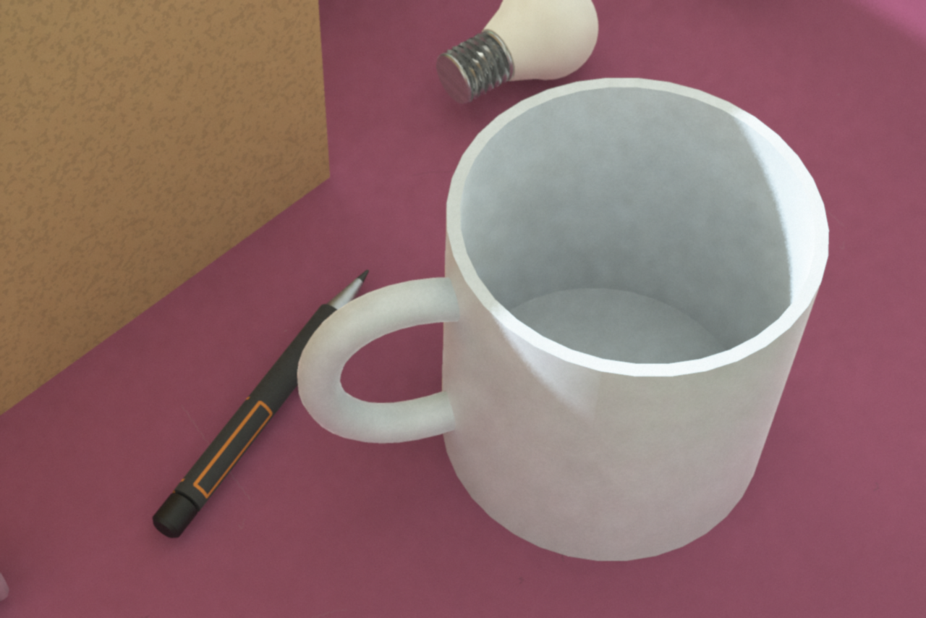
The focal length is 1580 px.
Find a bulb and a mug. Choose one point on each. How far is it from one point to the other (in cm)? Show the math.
Bulb: at (521, 47), depth ≈ 46.6 cm
Mug: at (609, 273), depth ≈ 43.3 cm
Offset in the image plane ≈ 7.1 cm
Depth offset = 46.6 - 43.3 = 3.3 cm
Total distance = √(offset in the image plane² + depth offset²) = √(7.1² + 3.3²) = 7.8 cm
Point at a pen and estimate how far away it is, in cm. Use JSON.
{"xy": [244, 425], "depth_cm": 40.5}
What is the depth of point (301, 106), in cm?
43.1
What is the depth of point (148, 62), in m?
0.373
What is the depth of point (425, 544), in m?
0.396
